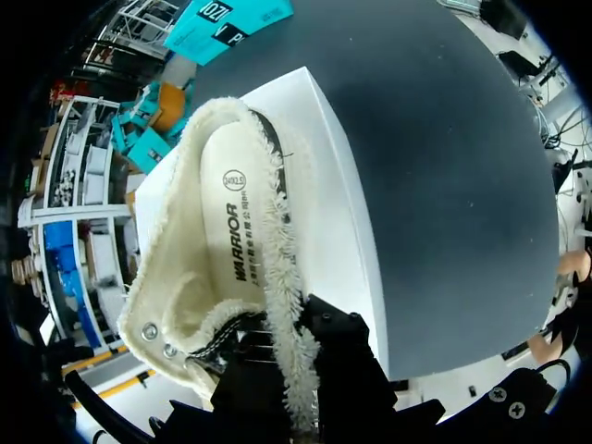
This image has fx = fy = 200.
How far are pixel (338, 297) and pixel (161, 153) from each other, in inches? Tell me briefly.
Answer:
Just about 64.3 inches.
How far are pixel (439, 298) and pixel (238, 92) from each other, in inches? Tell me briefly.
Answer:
Just about 19.1 inches.
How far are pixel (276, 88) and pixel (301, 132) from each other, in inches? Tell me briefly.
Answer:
Just about 1.9 inches.
